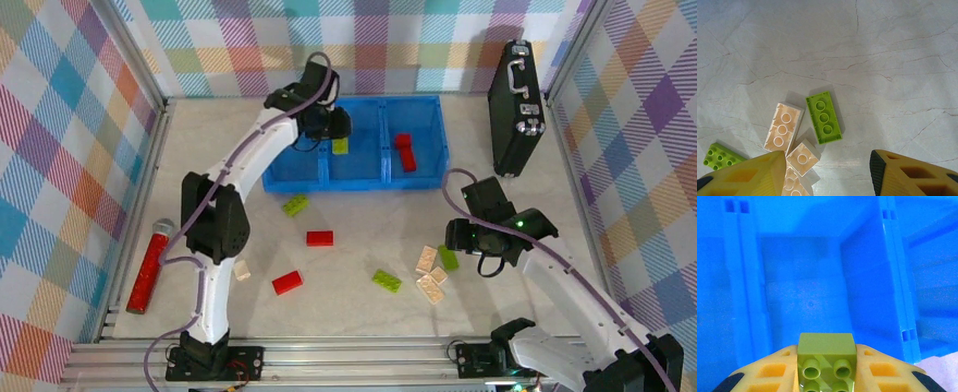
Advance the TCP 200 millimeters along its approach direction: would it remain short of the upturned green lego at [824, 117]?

No.

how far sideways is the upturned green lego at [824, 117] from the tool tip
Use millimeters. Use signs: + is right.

-4

